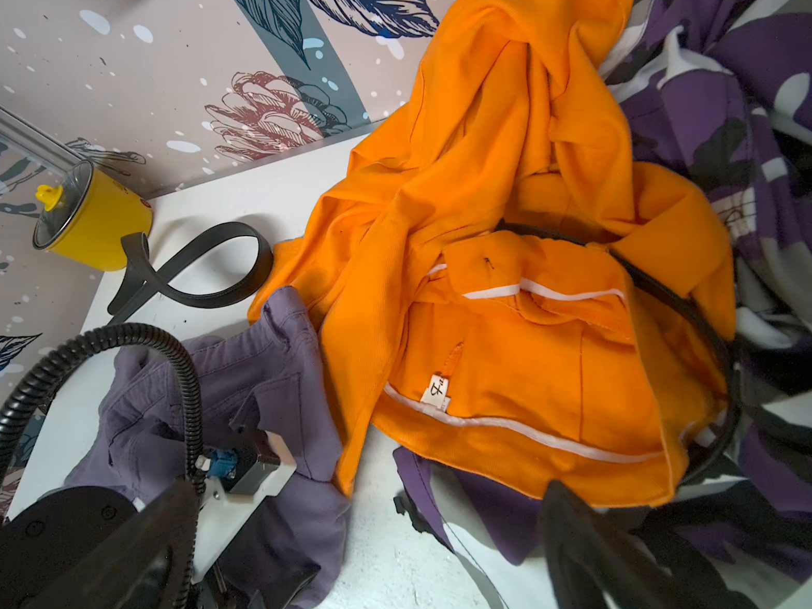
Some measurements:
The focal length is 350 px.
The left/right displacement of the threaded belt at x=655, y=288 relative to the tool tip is 18.0 cm right.
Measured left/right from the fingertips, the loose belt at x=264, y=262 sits 14.0 cm left.
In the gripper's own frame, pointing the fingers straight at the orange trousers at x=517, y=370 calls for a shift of 12.3 cm right and 8.9 cm down.
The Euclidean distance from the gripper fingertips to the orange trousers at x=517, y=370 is 23.0 cm.
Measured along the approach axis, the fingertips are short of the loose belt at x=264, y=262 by 37.6 cm.
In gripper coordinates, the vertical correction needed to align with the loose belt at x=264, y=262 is 7.9 cm down.
